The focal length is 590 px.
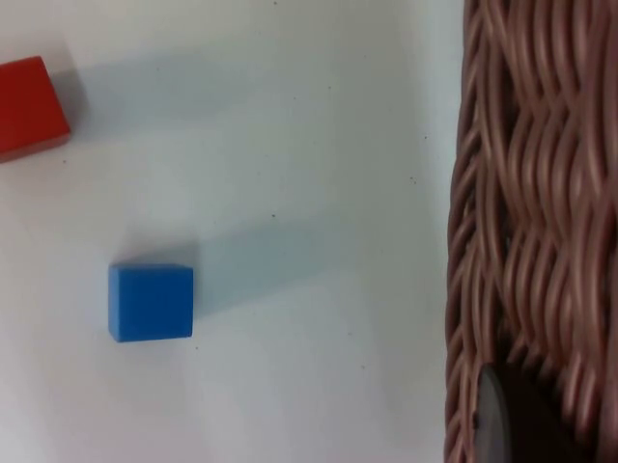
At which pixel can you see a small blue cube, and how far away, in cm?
[151,304], 23.1 cm

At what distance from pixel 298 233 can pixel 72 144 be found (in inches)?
4.26

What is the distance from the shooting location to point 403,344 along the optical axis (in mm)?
315

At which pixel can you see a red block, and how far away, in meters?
(31, 107), 0.214 meters

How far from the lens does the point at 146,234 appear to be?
0.258 metres

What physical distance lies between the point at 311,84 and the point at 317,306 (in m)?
0.110

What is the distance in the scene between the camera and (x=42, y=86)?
0.216 meters

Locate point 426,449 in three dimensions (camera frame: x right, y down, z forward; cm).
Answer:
(6.1, 11.1, 32.1)

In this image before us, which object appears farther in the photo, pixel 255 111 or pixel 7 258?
pixel 255 111

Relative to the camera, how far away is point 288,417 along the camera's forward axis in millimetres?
286

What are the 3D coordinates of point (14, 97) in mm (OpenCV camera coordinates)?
(-105, -51, 212)

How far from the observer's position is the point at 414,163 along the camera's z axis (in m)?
0.319

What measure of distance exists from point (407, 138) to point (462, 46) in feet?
0.213

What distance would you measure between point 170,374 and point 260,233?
0.247ft

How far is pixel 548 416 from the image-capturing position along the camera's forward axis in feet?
0.384

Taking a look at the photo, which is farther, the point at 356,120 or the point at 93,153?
the point at 356,120

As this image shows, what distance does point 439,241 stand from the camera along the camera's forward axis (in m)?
0.326

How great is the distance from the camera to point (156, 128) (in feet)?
0.856

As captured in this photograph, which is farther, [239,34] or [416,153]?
[416,153]
